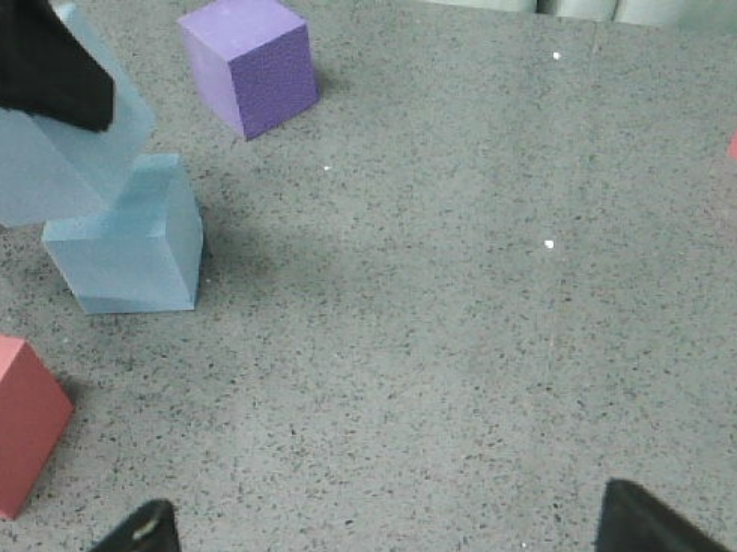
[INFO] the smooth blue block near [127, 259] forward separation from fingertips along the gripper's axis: 26.5 centimeters
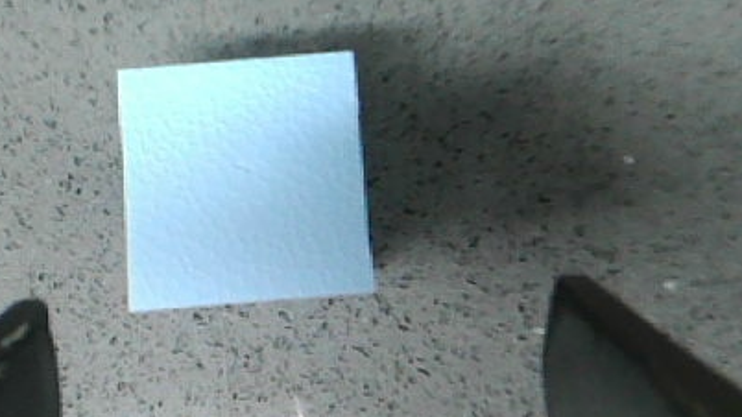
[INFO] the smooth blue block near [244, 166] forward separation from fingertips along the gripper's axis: 10.8 centimeters
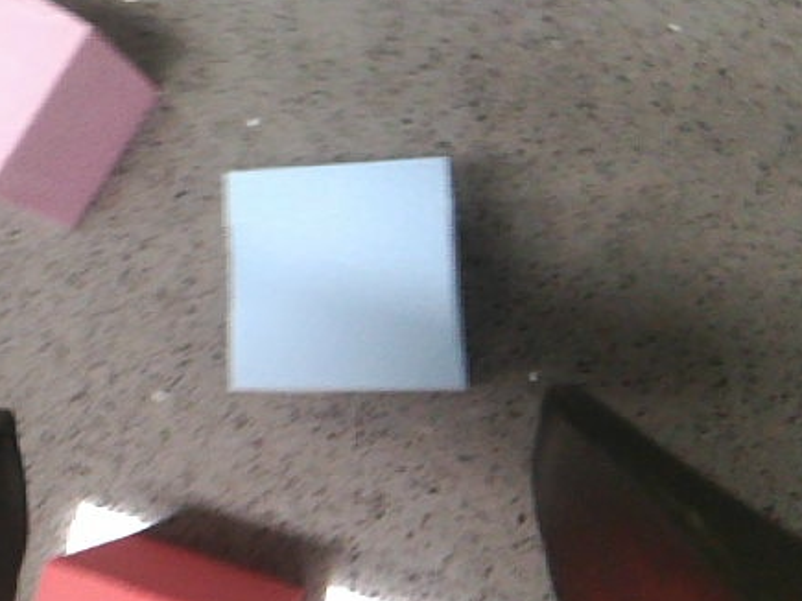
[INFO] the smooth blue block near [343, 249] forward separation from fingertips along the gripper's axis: 11.7 centimeters
